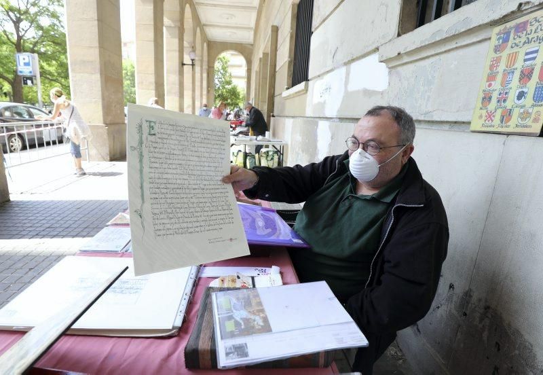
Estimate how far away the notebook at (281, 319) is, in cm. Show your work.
Opposite edges: (216, 358), (365, 337)
True size ≈ 38.3 cm
Apparent size = sqrt((365 - 216)^2 + (358 - 337)^2) = 150 px
Focal length ≈ 310 px
Depth = focal length * true size / apparent size = 310 * 38.3 / 150 = 79.2 cm
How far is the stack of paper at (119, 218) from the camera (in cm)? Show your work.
Opposite edges: (106, 223), (129, 223)
True size ≈ 12.6 cm
Apparent size = 129 - 106 = 23 px
Depth = focal length * true size / apparent size = 310 * 12.6 / 23 = 169.8 cm
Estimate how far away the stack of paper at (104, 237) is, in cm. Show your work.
Opposite edges: (84, 243), (129, 243)
True size ≈ 21.0 cm
Apparent size = 129 - 84 = 45 px
Depth = focal length * true size / apparent size = 310 * 21.0 / 45 = 144.7 cm
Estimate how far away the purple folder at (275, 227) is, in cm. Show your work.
Opposite edges: (237, 202), (306, 245)
True size ≈ 39.4 cm
Apparent size = sqrt((306 - 237)^2 + (245 - 202)^2) = 81 px
Depth = focal length * true size / apparent size = 310 * 39.4 / 81 = 150.8 cm
